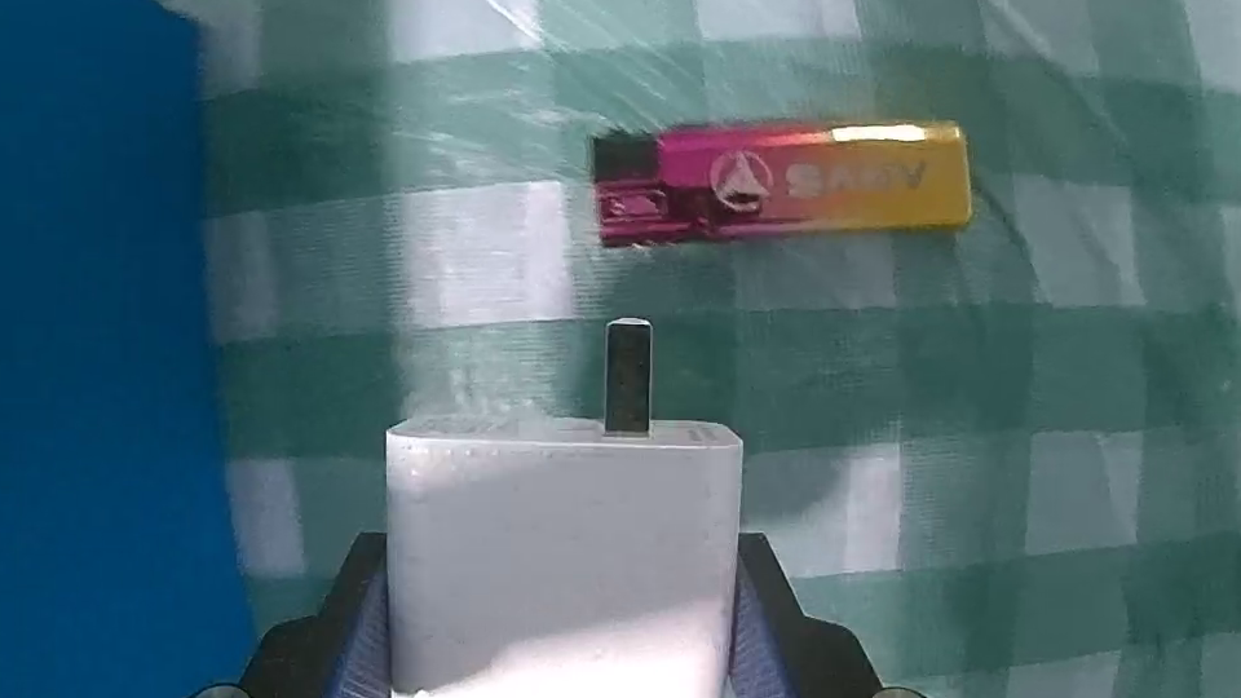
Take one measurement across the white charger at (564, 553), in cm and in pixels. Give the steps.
Physical size: about 4.9 cm
Edge pixels: (387, 557), (736, 551)
Size in the image = sqrt((736 - 387)^2 + (557 - 551)^2) = 349 px
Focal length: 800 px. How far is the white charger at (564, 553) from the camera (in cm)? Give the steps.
Distance = focal length * physical size / size in the image = 800 * 4.9 / 349 = 11.2 cm
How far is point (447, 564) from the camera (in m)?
0.107
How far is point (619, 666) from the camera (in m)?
0.106
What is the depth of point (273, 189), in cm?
17.6
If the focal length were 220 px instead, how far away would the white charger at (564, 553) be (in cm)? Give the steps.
Distance = focal length * physical size / size in the image = 220 * 4.9 / 349 = 3.1 cm
